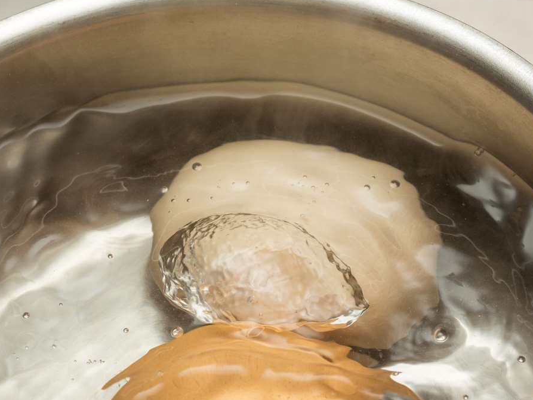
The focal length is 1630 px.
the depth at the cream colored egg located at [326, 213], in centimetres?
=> approx. 32.7 cm
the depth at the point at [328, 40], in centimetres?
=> approx. 31.0 cm
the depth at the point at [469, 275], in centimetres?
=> approx. 32.0 cm
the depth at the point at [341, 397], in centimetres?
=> approx. 29.7 cm
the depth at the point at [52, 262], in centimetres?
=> approx. 33.1 cm
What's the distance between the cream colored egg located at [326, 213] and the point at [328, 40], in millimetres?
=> approx. 35 mm
